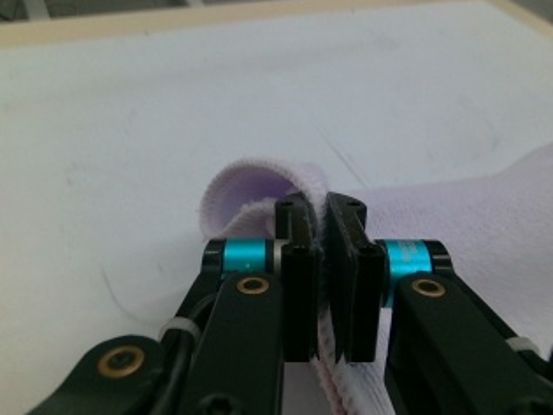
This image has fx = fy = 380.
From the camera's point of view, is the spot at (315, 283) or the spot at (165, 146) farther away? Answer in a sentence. The spot at (165, 146) is the more distant one.
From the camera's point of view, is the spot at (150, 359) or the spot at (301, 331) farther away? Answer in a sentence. The spot at (301, 331) is the more distant one.
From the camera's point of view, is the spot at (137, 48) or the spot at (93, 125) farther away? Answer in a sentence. The spot at (137, 48) is the more distant one.
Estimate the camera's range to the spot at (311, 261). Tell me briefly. Estimated at 79 mm.
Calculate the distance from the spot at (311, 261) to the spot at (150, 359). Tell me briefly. Straight line: 37 mm.
